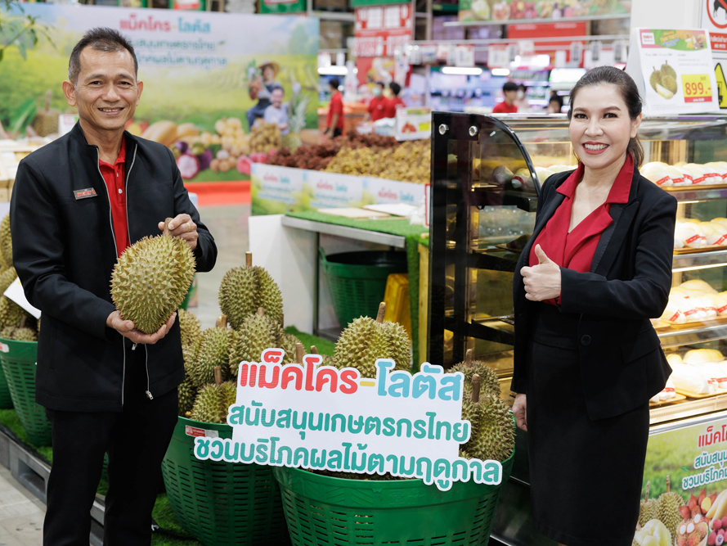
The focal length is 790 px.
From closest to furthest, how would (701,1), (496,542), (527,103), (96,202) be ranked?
(96,202) → (496,542) → (701,1) → (527,103)

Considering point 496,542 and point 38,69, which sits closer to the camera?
point 496,542

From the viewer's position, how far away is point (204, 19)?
1370 centimetres

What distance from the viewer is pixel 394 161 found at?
6.81 metres

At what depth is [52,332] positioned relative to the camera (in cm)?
204

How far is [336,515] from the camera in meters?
2.06

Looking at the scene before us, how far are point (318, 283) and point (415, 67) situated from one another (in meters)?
12.4

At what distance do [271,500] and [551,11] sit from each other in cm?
1199

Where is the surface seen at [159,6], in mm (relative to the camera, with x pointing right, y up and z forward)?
(-4867, 6346, 18892)

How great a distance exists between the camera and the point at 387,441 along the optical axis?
2072 millimetres

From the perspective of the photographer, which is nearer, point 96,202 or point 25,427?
point 96,202

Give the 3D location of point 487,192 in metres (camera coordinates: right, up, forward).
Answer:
(0.45, 0.29, 2.89)

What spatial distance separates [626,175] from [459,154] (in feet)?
3.57

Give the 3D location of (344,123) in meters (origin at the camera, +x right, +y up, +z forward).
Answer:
(-0.40, 3.18, 16.86)

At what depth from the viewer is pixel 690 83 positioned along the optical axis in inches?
127

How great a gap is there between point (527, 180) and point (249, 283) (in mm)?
1064

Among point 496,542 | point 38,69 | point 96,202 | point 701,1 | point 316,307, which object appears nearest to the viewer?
point 96,202

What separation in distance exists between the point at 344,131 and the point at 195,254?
46.5 ft

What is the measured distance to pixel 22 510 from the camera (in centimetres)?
324

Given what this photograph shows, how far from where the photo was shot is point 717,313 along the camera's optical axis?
2913 millimetres

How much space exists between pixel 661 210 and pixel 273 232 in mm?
3540

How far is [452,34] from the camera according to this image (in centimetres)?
1680

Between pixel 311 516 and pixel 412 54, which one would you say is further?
pixel 412 54
